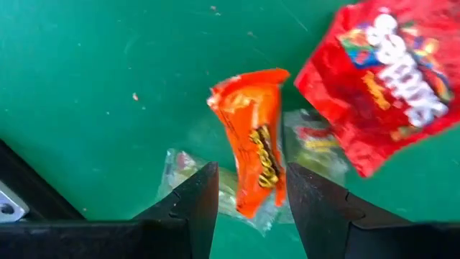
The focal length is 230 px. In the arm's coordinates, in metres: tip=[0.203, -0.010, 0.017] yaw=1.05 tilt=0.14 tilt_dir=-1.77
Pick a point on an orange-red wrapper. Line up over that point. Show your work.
Orange-red wrapper: pixel (256, 155)
Spot straight below the gripper: (254, 168)
Error right in the image: about 0.001 m
Error up in the image: about 0.006 m
Image right, in the arm's axes = (cos(yaw), sin(yaw)) = (cos(1.05), sin(1.05)) = (0.498, 0.867)
Image up, in the arm's axes = (-sin(yaw), cos(yaw)) = (-0.867, 0.498)
Move = error right * image right + error up * image up = 0.001 * (0.498, 0.867) + 0.006 * (-0.867, 0.498) = (-0.005, 0.004) m
New position = tip + move = (0.203, -0.010) + (-0.005, 0.004) = (0.198, -0.006) m
Distance to move = sqrt((-0.005)^2 + 0.004^2) = 0.006 m
Lined up to begin with (within 0.02 m)? 0.006 < 0.02, so yes
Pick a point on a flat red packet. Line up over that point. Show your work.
Flat red packet: pixel (380, 85)
Spot straight below the gripper: (254, 168)
Error right in the image: about 0.052 m
Error up in the image: about 0.039 m
Image right, in the arm's axes = (cos(yaw), sin(yaw)) = (cos(1.05), sin(1.05)) = (0.498, 0.867)
Image up, in the arm's axes = (-sin(yaw), cos(yaw)) = (-0.867, 0.498)
Move = error right * image right + error up * image up = 0.052 * (0.498, 0.867) + 0.039 * (-0.867, 0.498) = (-0.008, 0.065) m
New position = tip + move = (0.203, -0.010) + (-0.008, 0.065) = (0.195, 0.055) m
Distance to move = sqrt((-0.008)^2 + 0.065^2) = 0.065 m
Lined up to begin with (within 0.02 m)? 0.065 >= 0.02, so no
